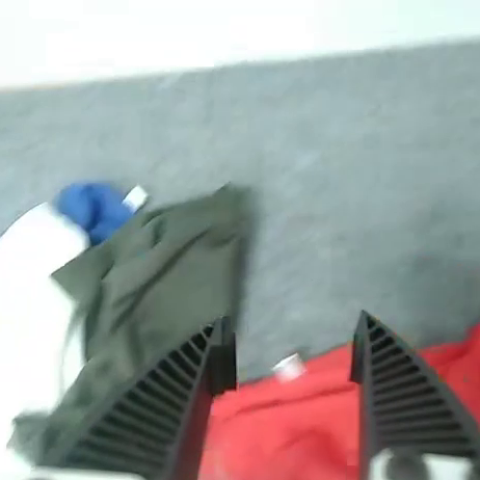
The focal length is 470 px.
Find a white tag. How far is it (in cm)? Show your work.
Pixel: (288, 367)
Opposite edges: (275, 375), (302, 362)
Apparent size = √((302 − 275)² + (375 − 362)²) = 30 px
True size ≈ 2.2 cm
Depth = focal length × true size ÷ apparent size = 470 × 2.2 ÷ 30 = 34.5 cm
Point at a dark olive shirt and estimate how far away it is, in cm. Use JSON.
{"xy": [156, 281], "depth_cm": 34.1}
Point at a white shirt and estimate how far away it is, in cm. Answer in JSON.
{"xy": [5, 312], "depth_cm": 34.8}
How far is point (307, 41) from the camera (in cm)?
43.6
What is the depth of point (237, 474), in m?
0.311
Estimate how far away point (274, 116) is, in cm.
42.8
